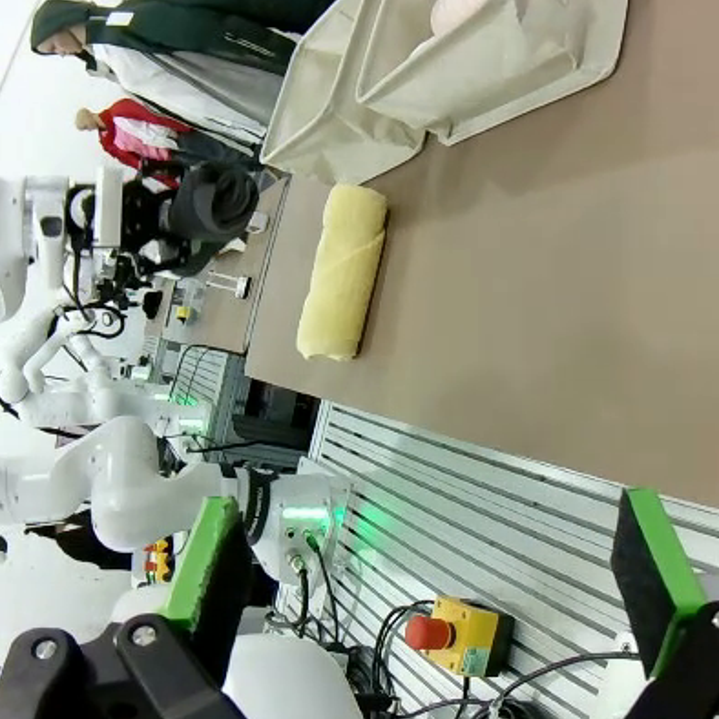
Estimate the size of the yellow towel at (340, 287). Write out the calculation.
Physical size ≈ 21.3 cm
Endpoints: (325, 355), (363, 186)
Size in the image = √((363 - 325)² + (355 - 186)²) = 173 px
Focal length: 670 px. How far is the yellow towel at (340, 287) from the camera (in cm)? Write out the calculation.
Distance from the camera = focal length · physical size / size in the image = 670 · 21.3 / 173 = 82.5 cm
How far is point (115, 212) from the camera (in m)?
0.580
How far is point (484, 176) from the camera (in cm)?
65.6
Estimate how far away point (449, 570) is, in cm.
78.4
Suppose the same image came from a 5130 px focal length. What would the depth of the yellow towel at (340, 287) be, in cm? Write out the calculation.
Distance from the camera = focal length · physical size / size in the image = 5130 · 21.3 / 173 = 631.6 cm
